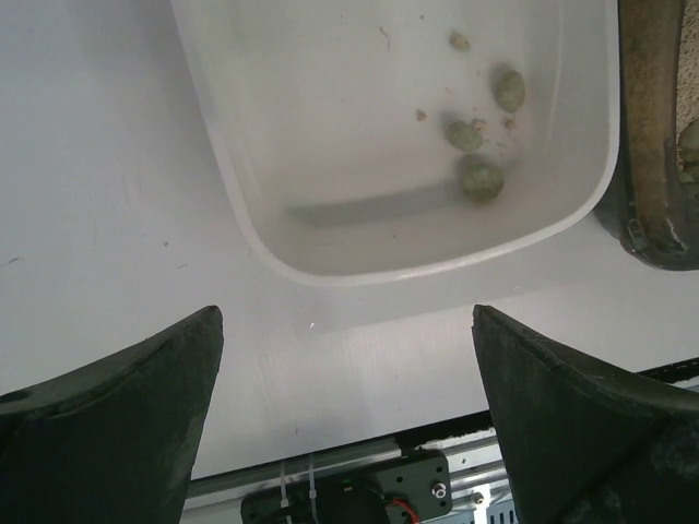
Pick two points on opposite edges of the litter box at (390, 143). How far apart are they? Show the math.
True size ≈ 27.8 cm
Edges: (211, 143), (617, 143)
Size in pixels = 617 - 211 = 406 px
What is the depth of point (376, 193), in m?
0.355
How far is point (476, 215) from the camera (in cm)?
36.1
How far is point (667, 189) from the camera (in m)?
0.314
